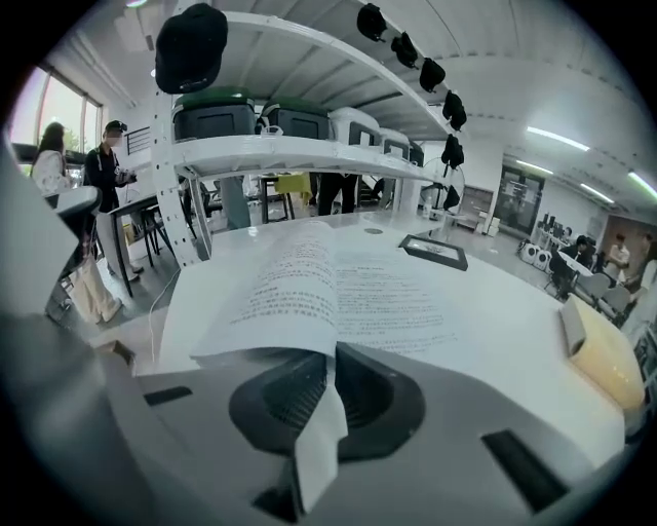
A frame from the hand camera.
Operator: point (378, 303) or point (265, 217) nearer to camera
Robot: point (378, 303)
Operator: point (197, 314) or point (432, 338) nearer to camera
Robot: point (432, 338)
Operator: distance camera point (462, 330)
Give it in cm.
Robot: 14
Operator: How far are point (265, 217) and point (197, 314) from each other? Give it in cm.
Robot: 222
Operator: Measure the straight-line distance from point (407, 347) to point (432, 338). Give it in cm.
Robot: 3
